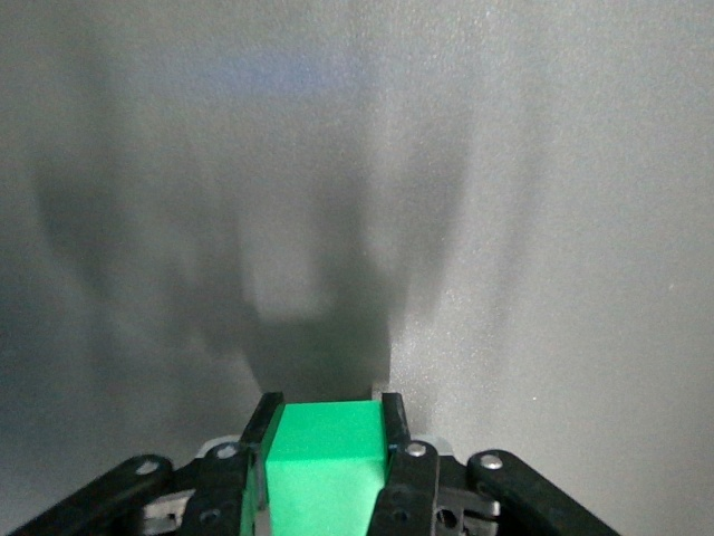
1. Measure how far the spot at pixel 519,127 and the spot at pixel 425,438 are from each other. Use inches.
4.1 inches
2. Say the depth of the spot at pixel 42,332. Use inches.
6.2 inches
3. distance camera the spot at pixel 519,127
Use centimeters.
14.0 centimeters
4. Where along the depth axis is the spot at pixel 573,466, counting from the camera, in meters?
0.190 meters
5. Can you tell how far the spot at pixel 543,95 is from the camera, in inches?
5.4 inches
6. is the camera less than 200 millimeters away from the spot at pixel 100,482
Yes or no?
yes
